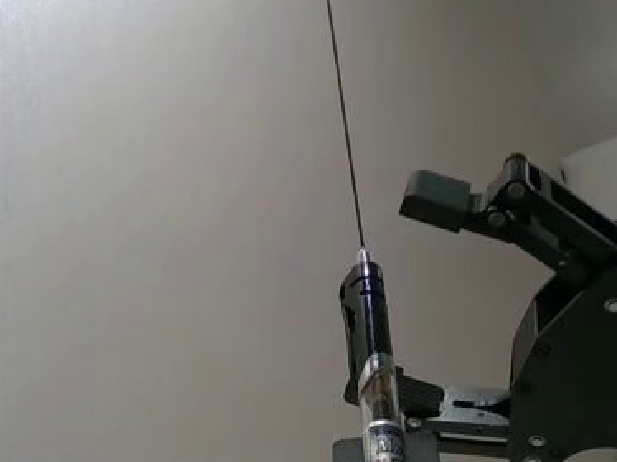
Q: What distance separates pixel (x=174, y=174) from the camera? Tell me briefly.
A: Depth: 0.511 m.
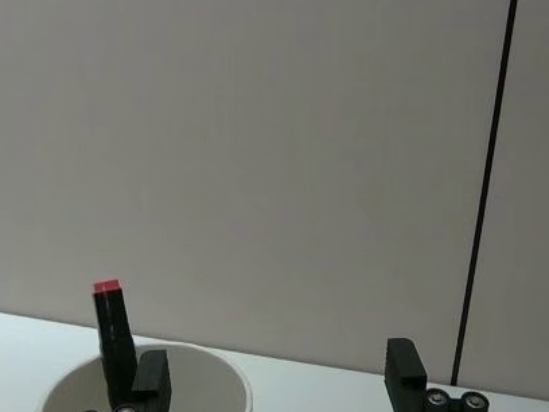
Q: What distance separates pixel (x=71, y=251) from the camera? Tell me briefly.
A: Depth: 0.458 m.
